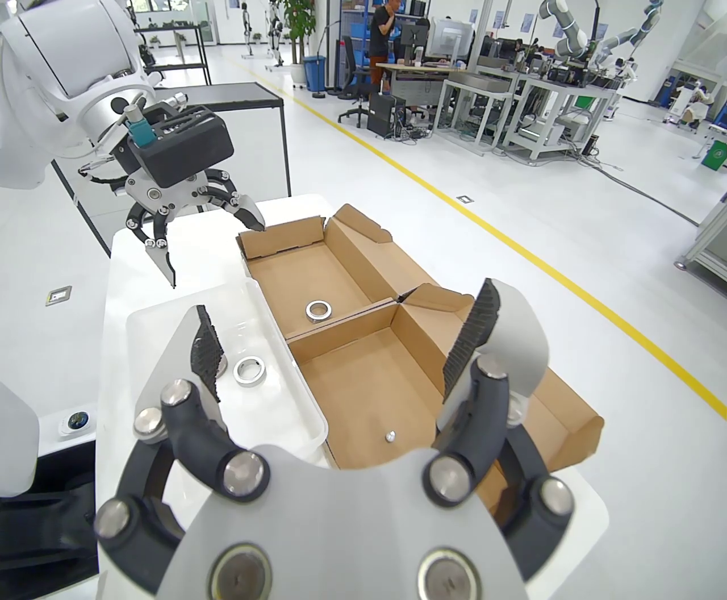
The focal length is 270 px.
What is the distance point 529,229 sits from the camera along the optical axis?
6.963ft

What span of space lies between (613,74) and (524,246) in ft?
12.047

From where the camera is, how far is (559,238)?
205.1 centimetres

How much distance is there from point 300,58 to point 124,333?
6592 millimetres

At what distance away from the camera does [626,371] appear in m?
1.266

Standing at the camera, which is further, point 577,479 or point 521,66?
point 521,66

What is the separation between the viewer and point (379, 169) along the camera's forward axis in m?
2.746

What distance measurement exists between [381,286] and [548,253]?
1945 mm

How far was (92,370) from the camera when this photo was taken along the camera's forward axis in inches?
45.50

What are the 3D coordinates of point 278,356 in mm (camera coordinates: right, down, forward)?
(-121, 110, 458)

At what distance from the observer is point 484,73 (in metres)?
3.469

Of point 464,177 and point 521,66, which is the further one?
point 521,66

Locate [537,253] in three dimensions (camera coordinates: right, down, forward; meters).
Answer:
(1.335, -0.263, 1.896)

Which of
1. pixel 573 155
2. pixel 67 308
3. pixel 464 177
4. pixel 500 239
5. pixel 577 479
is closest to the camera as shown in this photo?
pixel 577 479

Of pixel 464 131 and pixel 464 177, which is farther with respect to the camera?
pixel 464 131

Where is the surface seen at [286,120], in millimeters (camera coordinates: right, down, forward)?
(-890, -2356, 3755)

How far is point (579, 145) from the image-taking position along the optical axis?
3.410 meters

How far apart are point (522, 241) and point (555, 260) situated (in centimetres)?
25.8

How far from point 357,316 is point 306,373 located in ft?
0.418

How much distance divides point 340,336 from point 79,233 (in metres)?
2.353

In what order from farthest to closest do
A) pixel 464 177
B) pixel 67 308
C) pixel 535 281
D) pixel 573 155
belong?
1. pixel 573 155
2. pixel 464 177
3. pixel 535 281
4. pixel 67 308

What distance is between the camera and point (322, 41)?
4.848 m

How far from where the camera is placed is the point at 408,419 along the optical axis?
417 millimetres
